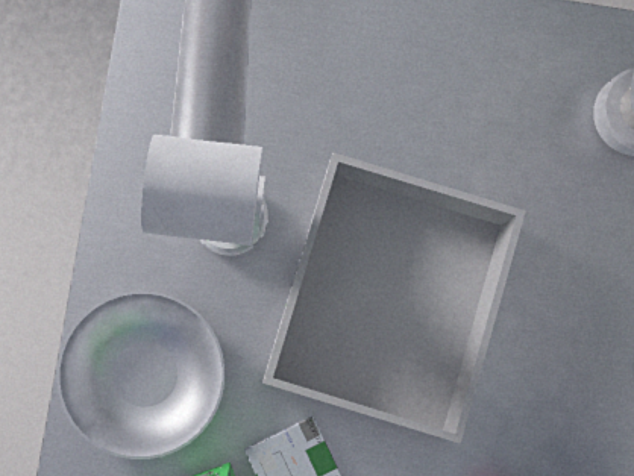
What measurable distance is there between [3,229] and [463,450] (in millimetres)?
1044

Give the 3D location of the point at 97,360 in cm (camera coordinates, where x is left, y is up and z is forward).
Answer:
(23.4, -13.0, 116.5)

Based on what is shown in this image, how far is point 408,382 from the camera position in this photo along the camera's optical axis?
3.892ft

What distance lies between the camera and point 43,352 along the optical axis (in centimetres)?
189.0

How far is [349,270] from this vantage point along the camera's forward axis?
3.929 feet

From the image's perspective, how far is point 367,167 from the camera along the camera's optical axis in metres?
1.139

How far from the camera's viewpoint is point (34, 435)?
1.871m

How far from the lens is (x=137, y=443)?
1142mm

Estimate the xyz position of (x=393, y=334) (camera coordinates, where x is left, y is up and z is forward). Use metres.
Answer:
(-0.083, -0.104, 1.192)

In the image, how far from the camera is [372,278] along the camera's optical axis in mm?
1198

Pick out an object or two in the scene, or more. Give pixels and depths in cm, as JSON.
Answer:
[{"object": "bin", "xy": [395, 297], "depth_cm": 119.7}]

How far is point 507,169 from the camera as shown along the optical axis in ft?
4.019

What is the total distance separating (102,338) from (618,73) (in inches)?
25.30
